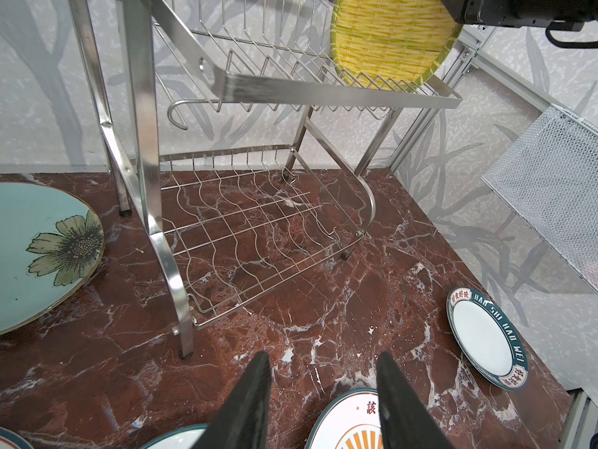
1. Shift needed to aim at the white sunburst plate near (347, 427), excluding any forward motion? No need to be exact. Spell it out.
right: three centimetres and down: twenty-nine centimetres
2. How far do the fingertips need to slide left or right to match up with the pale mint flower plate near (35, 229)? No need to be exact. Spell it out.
left: thirty-seven centimetres
